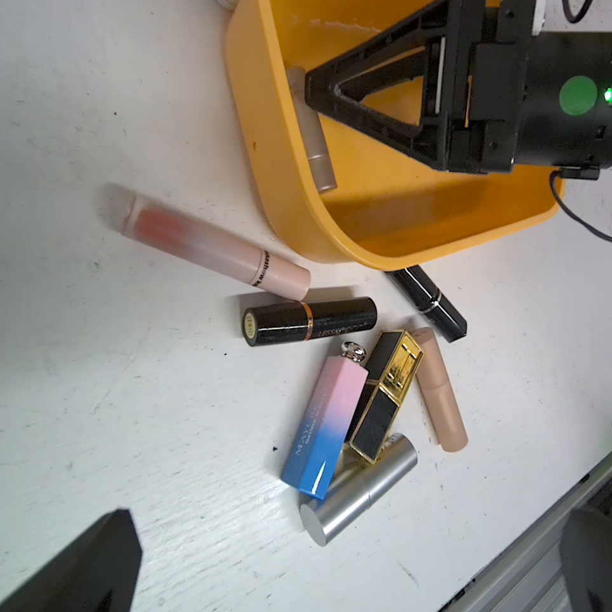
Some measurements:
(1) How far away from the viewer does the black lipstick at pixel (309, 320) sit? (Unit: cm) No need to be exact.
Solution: 23 centimeters
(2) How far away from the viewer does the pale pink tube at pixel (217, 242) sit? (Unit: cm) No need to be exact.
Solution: 20 centimeters
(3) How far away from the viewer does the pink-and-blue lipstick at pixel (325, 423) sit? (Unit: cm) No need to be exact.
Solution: 23 centimeters
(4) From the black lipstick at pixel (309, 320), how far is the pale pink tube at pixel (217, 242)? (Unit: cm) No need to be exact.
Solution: 6 centimeters
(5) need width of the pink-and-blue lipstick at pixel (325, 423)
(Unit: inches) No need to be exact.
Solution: 1 inch
